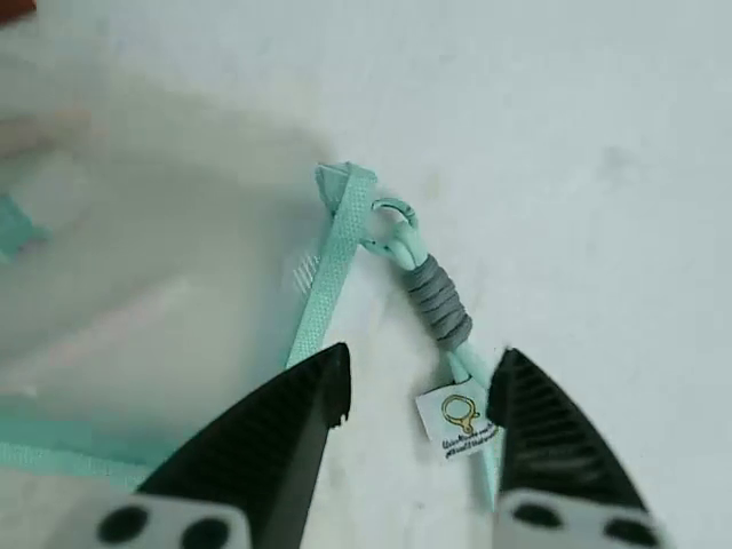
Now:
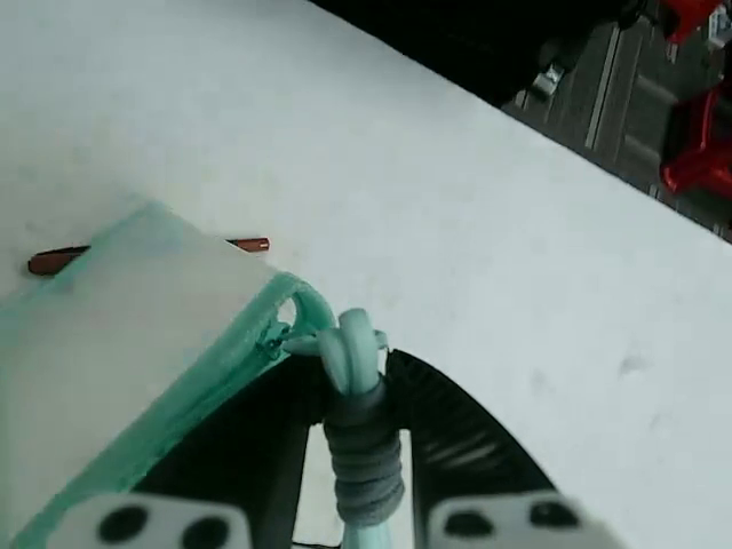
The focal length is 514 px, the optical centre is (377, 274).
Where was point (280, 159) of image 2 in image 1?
out of view
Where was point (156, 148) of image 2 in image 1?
out of view
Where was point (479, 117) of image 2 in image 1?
out of view
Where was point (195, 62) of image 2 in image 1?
out of view
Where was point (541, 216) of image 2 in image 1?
out of view
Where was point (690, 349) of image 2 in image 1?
out of view
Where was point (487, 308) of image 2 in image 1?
[501, 65]
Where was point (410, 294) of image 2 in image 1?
[347, 65]
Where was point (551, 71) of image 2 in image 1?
out of view
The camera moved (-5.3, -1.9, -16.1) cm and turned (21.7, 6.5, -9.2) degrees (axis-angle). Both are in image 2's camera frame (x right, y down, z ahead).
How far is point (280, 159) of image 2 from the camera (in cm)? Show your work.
In image 1: out of view, so can't triangulate
Estimated depth ≈ 37.3 cm
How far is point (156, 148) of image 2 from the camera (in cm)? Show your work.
In image 1: out of view, so can't triangulate
Estimated depth ≈ 34.8 cm
